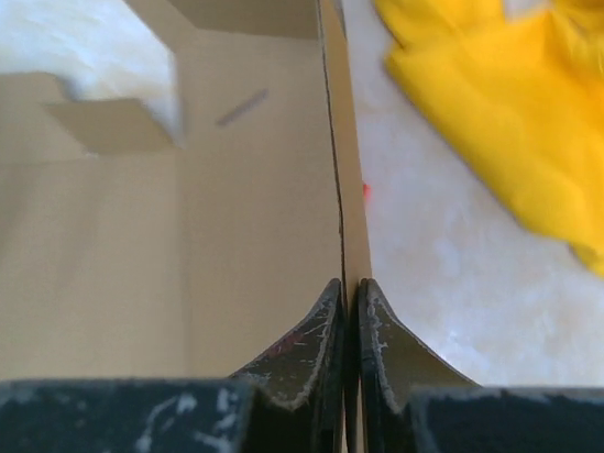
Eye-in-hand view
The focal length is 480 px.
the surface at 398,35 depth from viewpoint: 310 mm.
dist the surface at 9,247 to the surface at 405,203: 260 mm.
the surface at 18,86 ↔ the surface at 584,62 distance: 357 mm.
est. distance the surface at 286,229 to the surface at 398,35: 149 mm.
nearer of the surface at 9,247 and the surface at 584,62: The surface at 584,62.
